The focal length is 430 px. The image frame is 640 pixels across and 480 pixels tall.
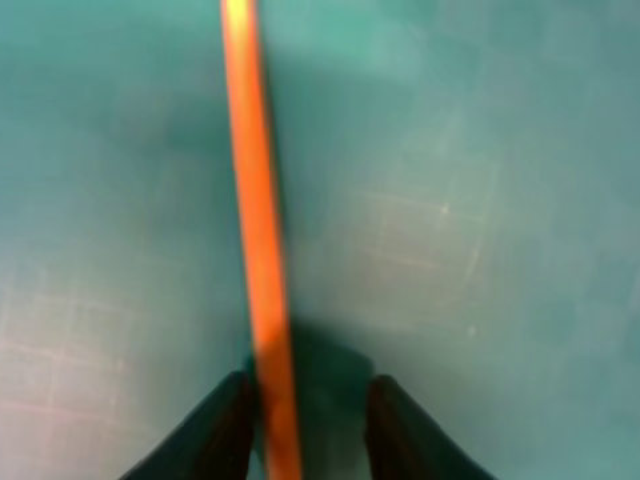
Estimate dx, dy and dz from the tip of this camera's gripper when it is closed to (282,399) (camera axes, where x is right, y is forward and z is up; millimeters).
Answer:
(-6, 0, -1)

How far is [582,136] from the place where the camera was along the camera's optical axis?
103mm

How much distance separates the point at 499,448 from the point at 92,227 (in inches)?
4.30

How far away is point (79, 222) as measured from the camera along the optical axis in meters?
0.092

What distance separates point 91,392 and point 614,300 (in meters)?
0.126

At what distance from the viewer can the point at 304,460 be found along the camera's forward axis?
102mm

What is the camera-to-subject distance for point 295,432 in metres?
0.097

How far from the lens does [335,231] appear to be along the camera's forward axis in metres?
0.098

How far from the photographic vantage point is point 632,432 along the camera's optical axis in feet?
0.364

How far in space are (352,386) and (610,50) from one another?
0.325 ft

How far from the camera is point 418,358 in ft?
0.339

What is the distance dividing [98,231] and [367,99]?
0.066m

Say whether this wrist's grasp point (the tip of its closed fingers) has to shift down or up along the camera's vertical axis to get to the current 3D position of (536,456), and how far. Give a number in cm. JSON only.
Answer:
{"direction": "down", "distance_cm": 2.0}

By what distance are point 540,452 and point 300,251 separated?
7.9cm

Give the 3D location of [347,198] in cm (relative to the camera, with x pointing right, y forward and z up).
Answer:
(0.6, 9.8, 0.9)

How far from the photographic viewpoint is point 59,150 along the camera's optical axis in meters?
0.090

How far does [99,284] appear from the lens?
0.094m

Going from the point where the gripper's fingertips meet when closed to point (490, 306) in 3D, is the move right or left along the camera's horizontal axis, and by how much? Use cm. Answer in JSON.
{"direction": "right", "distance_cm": 4.3}

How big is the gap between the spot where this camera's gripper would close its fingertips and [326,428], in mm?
13

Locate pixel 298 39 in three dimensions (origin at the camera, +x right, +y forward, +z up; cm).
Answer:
(-0.5, 9.4, 4.4)

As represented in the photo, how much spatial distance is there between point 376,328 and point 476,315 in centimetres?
2.4

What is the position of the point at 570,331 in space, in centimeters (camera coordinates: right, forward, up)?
(6.1, 10.7, -2.2)
